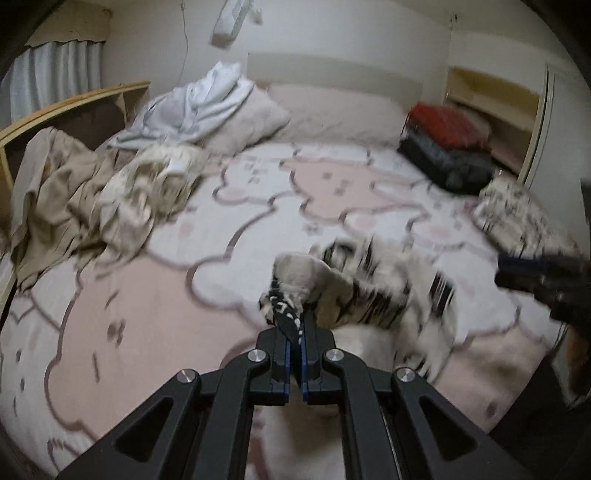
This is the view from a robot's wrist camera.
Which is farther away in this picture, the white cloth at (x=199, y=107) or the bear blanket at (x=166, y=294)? The white cloth
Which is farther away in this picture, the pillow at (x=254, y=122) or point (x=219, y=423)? The pillow at (x=254, y=122)
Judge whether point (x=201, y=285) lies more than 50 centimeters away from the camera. No
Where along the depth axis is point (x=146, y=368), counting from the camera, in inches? Roughly 7.0 inches
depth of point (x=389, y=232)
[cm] Roughly 39.4 centimeters
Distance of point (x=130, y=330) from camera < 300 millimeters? Yes
